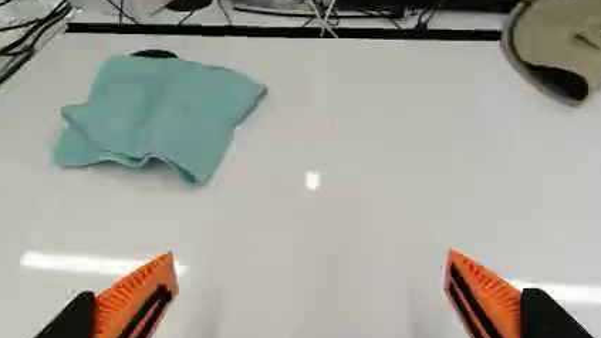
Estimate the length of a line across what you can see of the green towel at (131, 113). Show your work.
True span ≈ 18.9 cm
Opposite edges: (70, 105), (234, 128)
Span in the image = sqrt((234 - 70)^2 + (128 - 105)^2) = 166 px
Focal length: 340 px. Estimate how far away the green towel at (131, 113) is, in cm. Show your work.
Distance from the camera = focal length * true span / span in the image = 340 * 18.9 / 166 = 38.7 cm
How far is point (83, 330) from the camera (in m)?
0.12
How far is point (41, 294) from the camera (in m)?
0.27
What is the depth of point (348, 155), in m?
0.38
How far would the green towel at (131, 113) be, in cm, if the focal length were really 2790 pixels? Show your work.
Distance from the camera = focal length * true span / span in the image = 2790 * 18.9 / 166 = 317.7 cm
